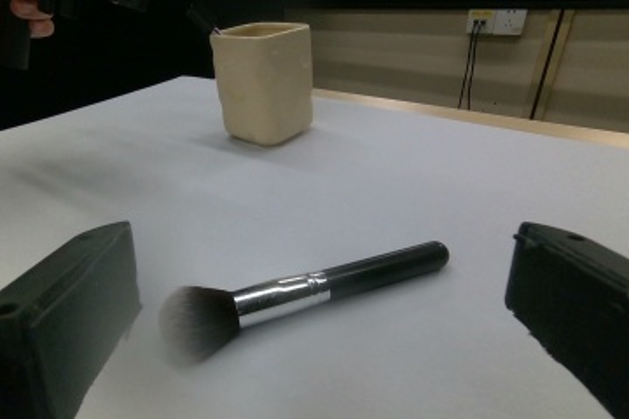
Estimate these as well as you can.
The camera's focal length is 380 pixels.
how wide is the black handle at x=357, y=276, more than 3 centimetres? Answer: no
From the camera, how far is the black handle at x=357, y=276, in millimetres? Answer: It's roughly 208 millimetres from the lens.
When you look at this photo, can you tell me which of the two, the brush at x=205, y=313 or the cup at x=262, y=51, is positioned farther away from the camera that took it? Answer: The cup lies farther out.
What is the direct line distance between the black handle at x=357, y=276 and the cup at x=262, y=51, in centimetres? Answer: Roughly 23.2 centimetres.
